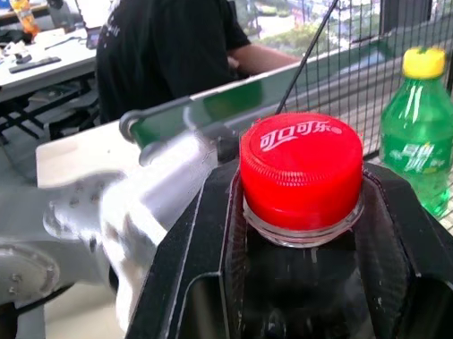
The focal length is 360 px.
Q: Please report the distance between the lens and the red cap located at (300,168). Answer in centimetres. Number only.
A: 7.3
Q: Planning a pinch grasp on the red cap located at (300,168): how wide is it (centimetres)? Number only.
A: 2.7
